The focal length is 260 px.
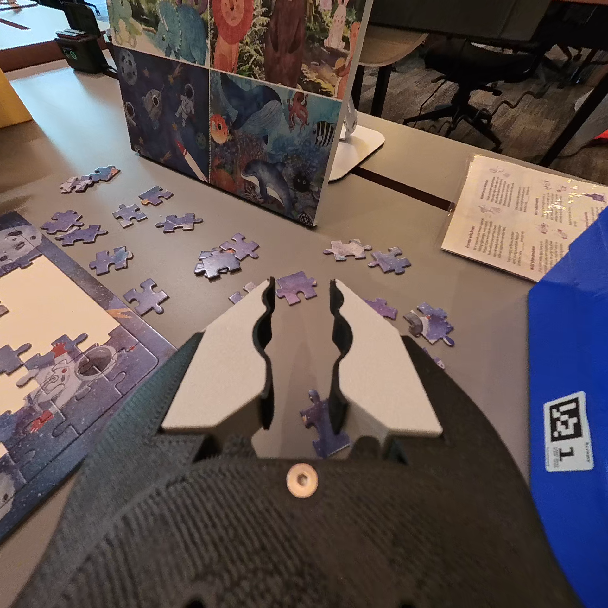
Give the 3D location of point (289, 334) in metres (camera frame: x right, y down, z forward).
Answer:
(-0.012, 0.025, 0.209)

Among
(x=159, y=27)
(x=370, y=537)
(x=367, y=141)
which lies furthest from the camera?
(x=367, y=141)

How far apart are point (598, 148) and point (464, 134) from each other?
87.9 cm

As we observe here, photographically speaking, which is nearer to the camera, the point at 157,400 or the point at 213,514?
the point at 213,514

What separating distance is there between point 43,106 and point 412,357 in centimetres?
71.6

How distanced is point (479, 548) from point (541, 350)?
0.663 ft

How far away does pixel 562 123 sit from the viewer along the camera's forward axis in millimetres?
2019

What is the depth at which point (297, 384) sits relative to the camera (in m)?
0.187

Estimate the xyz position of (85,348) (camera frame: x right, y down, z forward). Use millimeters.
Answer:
(-172, 35, 201)

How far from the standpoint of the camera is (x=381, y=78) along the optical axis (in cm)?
156.2

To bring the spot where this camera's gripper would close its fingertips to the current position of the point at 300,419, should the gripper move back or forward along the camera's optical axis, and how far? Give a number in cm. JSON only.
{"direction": "forward", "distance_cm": 2.1}

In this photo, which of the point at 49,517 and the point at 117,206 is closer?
the point at 49,517

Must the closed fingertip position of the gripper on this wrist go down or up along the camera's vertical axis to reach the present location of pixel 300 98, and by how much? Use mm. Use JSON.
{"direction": "up", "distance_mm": 168}

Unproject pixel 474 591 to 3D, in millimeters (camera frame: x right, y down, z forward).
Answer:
(25, 43, 38)

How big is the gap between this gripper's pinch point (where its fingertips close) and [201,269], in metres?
0.137

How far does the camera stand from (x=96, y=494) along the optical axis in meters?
0.051

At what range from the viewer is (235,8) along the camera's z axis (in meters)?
0.220

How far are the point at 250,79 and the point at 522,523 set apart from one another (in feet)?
1.087

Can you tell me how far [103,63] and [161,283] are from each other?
2.156 feet

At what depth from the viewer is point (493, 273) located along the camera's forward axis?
0.246m

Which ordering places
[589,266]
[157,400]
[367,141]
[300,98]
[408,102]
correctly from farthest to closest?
[408,102] → [367,141] → [300,98] → [589,266] → [157,400]

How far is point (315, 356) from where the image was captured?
7.83 inches

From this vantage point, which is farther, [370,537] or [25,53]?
[25,53]

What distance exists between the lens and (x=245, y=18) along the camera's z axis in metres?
0.220

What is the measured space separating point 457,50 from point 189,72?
191.9cm

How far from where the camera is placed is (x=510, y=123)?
79.74 inches

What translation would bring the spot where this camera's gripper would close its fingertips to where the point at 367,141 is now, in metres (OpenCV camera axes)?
(0.096, -0.230, 0.231)
